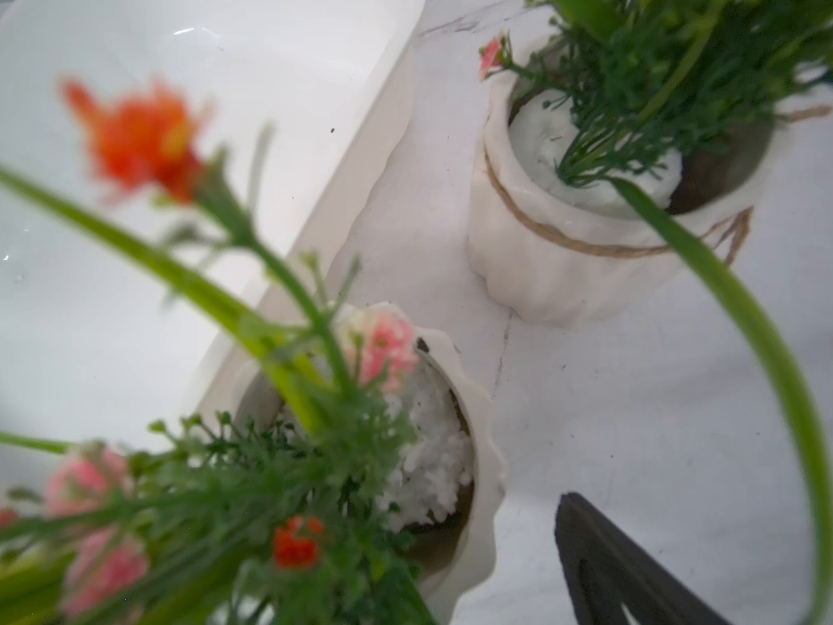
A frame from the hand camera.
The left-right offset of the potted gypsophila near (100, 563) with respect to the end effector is five centimetres left.
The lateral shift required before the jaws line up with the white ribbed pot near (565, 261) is six centimetres right.
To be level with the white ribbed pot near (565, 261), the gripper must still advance five centimetres.
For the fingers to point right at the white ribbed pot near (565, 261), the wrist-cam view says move up.
